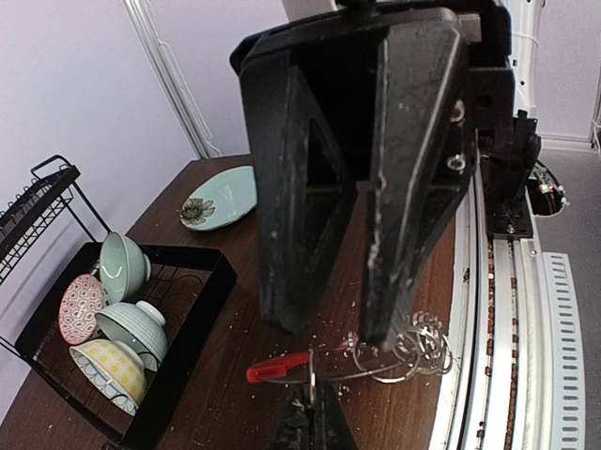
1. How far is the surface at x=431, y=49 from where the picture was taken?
Roughly 0.063 meters
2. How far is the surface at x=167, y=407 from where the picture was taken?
Roughly 0.308 meters
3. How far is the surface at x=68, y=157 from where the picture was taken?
Roughly 0.525 meters
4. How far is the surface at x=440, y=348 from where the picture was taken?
Roughly 0.308 meters
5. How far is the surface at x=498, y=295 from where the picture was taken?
Roughly 0.329 meters
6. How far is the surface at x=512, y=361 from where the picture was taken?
Roughly 0.272 meters
